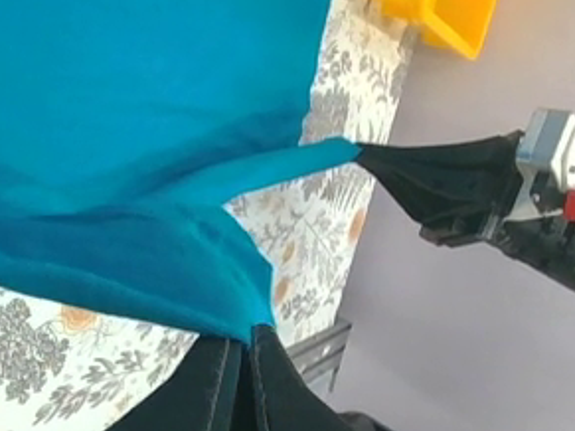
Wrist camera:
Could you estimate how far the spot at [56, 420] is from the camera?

roughly 18 inches

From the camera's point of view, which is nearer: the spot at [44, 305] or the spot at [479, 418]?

the spot at [44, 305]

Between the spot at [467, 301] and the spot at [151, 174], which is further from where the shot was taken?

the spot at [467, 301]

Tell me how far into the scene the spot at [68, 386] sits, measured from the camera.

roughly 18 inches

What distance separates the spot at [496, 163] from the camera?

roughly 21 inches

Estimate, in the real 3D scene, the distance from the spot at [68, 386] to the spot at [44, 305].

roughly 3 inches

